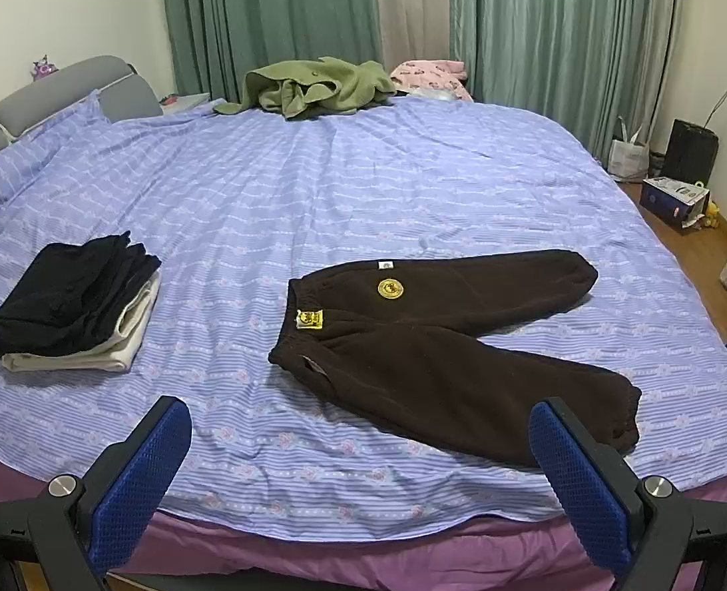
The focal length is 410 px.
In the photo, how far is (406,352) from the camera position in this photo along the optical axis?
1.850ft

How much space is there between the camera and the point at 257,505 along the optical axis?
0.455m

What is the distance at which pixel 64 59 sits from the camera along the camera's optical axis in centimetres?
134.7

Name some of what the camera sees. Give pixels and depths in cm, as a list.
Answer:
- green jacket [315,88]: 142.4 cm
- purple striped bed [365,178]: 101.1 cm

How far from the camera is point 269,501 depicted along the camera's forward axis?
456mm

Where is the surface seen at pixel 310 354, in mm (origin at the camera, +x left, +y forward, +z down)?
(73, 559, 81)

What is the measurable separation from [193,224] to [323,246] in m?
0.333

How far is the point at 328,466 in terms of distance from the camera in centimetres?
48.3

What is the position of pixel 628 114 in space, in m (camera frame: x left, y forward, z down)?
(-1.824, 2.183, -1.226)

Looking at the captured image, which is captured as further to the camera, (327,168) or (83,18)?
(83,18)

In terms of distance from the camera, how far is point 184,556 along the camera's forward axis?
45.9 cm

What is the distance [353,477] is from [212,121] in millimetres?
1576

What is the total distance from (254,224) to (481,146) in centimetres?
78.2

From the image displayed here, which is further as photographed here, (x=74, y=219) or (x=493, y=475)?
(x=74, y=219)

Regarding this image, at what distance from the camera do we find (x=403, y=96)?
5.443 feet

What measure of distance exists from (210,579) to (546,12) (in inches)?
112.48

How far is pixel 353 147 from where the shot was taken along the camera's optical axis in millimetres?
1158

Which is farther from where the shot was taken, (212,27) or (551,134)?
(212,27)
